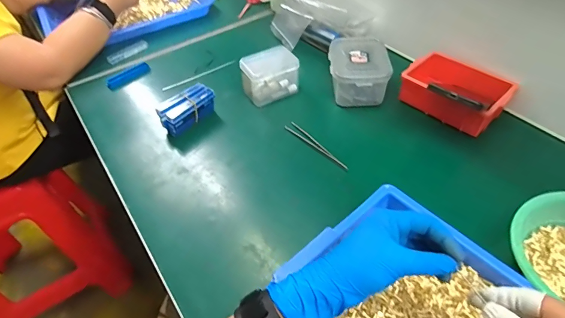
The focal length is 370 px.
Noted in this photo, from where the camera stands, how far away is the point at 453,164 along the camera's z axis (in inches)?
23.57

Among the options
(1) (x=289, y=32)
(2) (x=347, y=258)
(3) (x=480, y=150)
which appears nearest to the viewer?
(2) (x=347, y=258)

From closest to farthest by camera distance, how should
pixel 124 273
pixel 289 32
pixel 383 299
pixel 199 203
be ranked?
pixel 383 299, pixel 199 203, pixel 289 32, pixel 124 273

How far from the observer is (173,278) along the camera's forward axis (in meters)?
0.44

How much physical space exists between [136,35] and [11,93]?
0.30 m

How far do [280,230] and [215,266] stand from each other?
96 millimetres

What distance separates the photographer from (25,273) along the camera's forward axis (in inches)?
53.95

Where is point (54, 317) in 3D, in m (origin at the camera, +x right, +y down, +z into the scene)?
(-0.763, 0.530, 1.220)

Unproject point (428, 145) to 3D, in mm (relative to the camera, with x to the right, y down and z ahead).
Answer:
(238, -23, 613)

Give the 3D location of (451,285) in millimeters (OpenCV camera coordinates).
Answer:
(184, 138, 413)

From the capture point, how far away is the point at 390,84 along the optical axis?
642mm

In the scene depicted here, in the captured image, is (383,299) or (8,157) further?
(8,157)

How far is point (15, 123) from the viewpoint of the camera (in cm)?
79.1

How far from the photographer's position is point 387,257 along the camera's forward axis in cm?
31.3

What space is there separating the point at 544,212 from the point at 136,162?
1.805 ft

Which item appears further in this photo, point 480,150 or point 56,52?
point 56,52

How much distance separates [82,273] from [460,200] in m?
1.13

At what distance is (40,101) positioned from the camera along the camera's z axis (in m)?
0.81

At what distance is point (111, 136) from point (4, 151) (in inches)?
14.46

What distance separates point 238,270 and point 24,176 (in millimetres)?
709

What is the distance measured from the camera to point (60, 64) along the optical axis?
70.2cm

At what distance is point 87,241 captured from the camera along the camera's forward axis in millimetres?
1188

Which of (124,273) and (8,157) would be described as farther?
(124,273)
